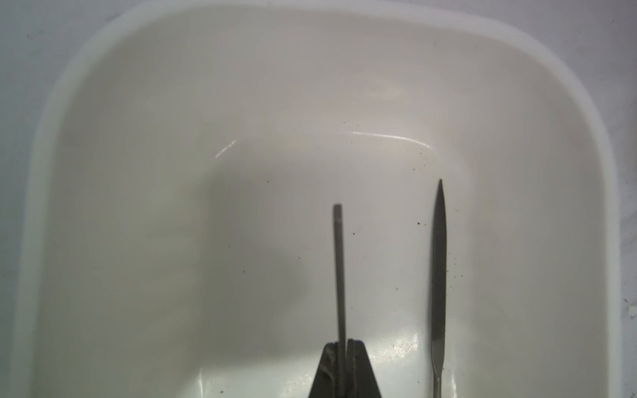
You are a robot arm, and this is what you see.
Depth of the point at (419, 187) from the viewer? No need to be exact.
14 centimeters.
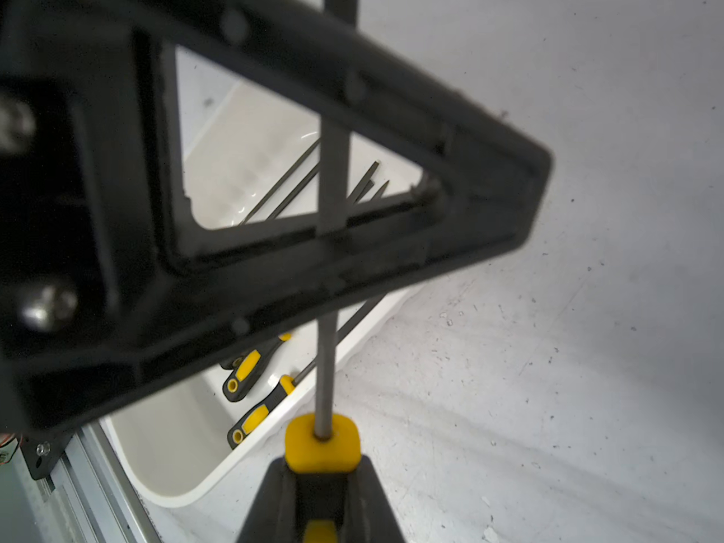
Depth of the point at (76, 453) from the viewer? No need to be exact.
33 centimeters.
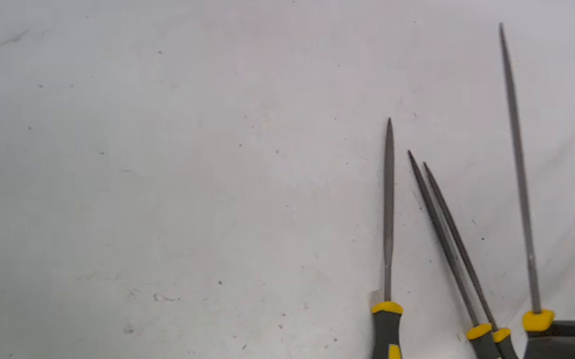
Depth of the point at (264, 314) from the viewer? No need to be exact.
24 centimeters.
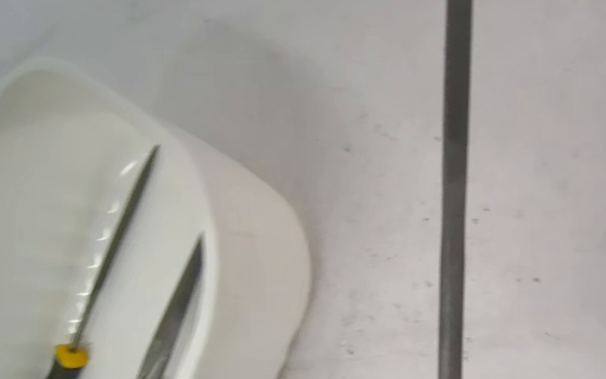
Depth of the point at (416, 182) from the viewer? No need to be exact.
21 centimeters.
